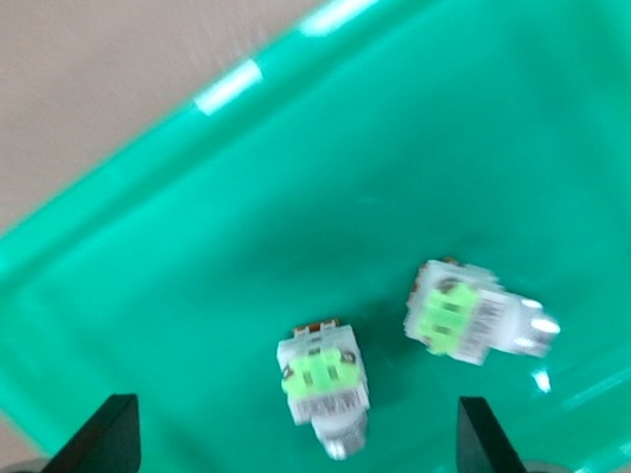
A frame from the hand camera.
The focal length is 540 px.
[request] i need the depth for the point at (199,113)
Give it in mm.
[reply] 227 millimeters.
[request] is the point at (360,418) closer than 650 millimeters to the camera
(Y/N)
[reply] Y.
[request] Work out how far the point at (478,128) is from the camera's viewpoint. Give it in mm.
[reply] 243 millimeters.
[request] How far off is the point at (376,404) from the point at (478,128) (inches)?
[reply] 6.3 inches.
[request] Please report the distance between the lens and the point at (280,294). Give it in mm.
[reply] 277 millimeters.
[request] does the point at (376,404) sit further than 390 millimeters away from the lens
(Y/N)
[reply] N.
